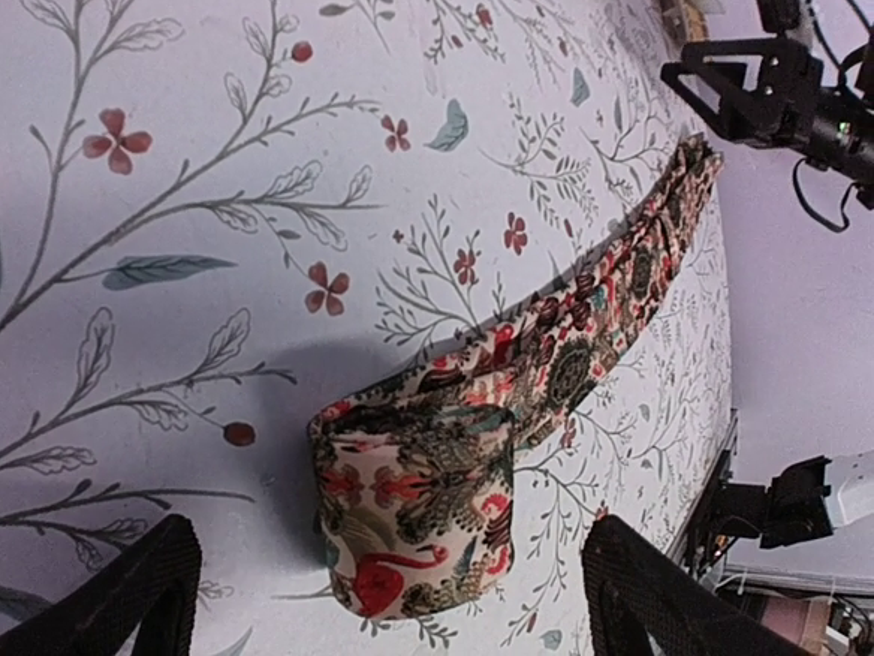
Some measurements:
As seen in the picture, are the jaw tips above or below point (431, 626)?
above
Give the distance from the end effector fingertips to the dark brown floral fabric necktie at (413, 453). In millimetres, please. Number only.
20
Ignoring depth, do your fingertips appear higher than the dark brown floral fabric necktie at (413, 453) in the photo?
no
